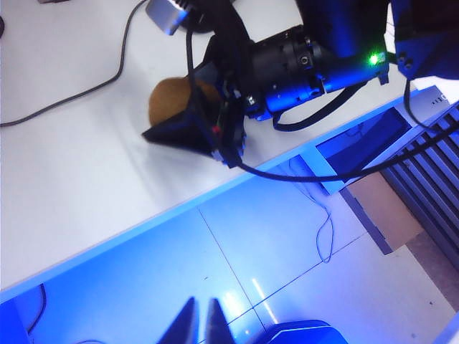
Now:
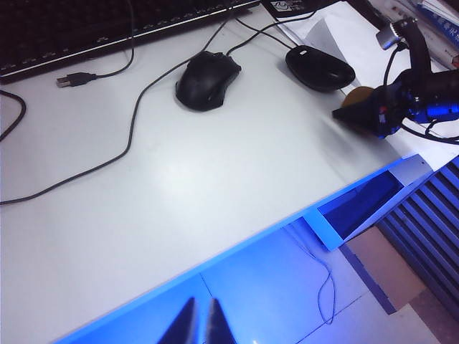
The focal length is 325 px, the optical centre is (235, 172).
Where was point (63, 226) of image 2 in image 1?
[54, 152]
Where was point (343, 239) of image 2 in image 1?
[344, 182]
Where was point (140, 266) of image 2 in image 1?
[139, 194]
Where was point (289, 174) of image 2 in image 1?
hidden
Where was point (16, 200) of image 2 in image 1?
[1, 124]
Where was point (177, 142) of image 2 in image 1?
[174, 66]
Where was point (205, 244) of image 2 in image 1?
[206, 174]
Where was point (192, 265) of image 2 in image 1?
[193, 194]
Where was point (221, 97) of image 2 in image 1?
hidden
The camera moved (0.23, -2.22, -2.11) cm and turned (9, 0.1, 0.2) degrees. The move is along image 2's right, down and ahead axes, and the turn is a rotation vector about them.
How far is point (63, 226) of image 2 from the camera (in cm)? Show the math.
In image 1: (54, 152)
Lens distortion: small
Corrected for the turn = (54, 152) rotated by (-9, -0.1, -0.2) degrees = (53, 204)
Parallax in y = 204 − 226 = -22 px
Pixels from centre = 204 − 172 = 32 px
Depth = (focal length × move down − pixels from centre × move ahead) ÷ parallax = (325 × (-2.22) − 32 × (-2.11)) ÷ (-22) = (-721.5 − (-67.52)) ÷ (-22) = -653.98 ÷ (-22) = 29.7 cm
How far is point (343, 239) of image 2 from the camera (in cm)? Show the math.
In image 1: (344, 182)
Lens distortion: small
Corrected for the turn = (344, 182) rotated by (-9, -0.1, -0.2) degrees = (345, 233)
Parallax in y = 233 − 239 = -6 px, too small to triangulate
Estimated depth ≈ 109.8 cm
